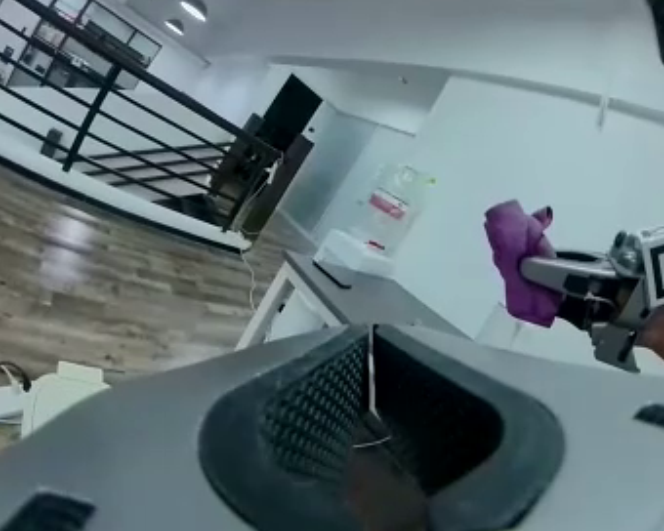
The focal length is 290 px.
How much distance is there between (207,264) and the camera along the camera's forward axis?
2.255 metres

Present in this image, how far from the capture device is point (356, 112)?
466.6 centimetres

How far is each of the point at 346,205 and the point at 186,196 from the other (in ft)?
7.585

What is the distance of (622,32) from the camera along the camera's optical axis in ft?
2.790

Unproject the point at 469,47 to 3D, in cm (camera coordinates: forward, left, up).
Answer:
(150.9, -93.4, 144.6)

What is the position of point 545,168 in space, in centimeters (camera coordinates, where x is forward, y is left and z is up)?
(115.8, -103.3, 41.8)

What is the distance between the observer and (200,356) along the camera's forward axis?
142.7 cm

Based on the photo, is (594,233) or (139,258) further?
(139,258)

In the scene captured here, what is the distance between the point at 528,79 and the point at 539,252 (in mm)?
1667

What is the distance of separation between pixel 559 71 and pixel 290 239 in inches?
146.85

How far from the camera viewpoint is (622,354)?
238 mm

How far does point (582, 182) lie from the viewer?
1.043m

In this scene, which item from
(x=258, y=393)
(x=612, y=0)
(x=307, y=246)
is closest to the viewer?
(x=258, y=393)

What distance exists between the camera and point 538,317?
30.0 centimetres

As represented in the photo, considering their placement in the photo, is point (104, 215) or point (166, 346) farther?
point (104, 215)

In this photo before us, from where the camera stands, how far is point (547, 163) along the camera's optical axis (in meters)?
1.155

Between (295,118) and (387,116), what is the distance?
168.6 cm

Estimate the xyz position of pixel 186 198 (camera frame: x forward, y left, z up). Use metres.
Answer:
(3.283, 1.719, 0.718)

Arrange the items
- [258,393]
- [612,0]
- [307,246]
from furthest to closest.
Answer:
1. [307,246]
2. [612,0]
3. [258,393]

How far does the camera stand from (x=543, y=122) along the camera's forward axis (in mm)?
1183

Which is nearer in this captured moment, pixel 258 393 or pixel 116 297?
pixel 258 393

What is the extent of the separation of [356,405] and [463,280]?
1.334 m

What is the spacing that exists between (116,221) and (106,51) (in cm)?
115.0
